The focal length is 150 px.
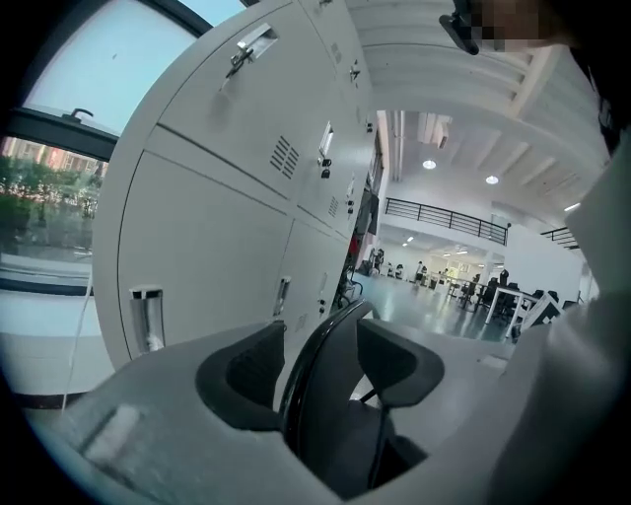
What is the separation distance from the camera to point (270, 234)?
0.282 meters

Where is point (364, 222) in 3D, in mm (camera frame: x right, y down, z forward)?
(519, -283, 1577)

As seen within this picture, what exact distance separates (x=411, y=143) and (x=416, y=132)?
1.851ft

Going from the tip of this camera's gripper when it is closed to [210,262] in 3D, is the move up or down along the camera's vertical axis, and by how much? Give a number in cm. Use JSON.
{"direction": "up", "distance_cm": 3.3}

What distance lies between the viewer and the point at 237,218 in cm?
20.7

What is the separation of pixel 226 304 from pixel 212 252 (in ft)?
0.325

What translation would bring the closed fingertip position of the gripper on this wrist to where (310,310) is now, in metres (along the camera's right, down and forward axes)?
(-0.035, 0.195, 0.459)

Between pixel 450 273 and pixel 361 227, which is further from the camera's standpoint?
pixel 450 273

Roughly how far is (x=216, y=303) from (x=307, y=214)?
0.281 metres

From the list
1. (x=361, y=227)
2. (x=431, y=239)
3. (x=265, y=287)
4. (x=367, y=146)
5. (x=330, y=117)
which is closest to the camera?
(x=265, y=287)

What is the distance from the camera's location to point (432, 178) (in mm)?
4938

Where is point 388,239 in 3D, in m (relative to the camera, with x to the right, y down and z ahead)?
(3.167, -0.395, 6.175)

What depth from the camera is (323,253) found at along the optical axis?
0.548m

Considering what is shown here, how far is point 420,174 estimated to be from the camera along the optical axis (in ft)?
17.029

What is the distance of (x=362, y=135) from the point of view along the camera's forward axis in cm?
60.0

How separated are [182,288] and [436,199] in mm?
7218

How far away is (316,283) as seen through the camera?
56.3 cm

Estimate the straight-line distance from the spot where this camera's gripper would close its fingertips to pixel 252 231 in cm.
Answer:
19.4

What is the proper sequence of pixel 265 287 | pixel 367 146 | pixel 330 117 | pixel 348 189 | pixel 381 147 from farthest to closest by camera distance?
pixel 381 147 → pixel 367 146 → pixel 348 189 → pixel 330 117 → pixel 265 287

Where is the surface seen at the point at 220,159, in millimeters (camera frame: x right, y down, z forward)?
(-124, -115, 156)

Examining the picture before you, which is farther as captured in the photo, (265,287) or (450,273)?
(450,273)

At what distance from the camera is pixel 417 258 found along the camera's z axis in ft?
18.000

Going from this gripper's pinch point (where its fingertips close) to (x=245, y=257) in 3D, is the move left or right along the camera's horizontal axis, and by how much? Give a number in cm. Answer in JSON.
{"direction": "left", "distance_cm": 13.0}

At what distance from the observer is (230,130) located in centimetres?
15.0

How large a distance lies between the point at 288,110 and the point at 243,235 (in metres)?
0.245

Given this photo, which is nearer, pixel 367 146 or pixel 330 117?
pixel 330 117

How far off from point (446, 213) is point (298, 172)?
6956 mm
